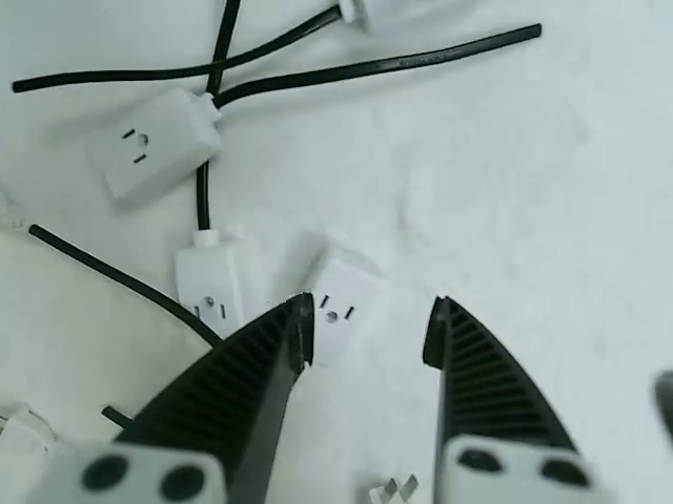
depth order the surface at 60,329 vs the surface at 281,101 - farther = the surface at 60,329
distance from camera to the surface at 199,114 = 18.9 cm
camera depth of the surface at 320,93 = 20.3 cm
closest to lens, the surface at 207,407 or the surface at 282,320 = the surface at 207,407
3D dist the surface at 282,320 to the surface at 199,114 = 10.5 cm
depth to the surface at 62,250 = 23.0 cm
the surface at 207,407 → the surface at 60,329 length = 20.0 cm
